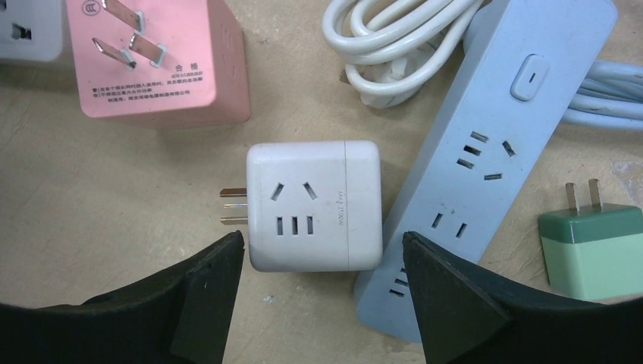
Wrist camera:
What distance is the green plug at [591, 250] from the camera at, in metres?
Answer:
Somewhere near 0.164 m.
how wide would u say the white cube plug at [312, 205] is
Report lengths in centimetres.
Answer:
5.6 cm
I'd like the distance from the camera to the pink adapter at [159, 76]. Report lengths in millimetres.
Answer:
Roughly 137 mm from the viewpoint.
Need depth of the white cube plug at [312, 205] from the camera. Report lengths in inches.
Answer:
That's 5.4 in.
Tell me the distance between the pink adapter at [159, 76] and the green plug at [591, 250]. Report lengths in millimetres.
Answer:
Roughly 220 mm.
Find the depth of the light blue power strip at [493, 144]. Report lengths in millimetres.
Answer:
It's roughly 143 mm from the lens.
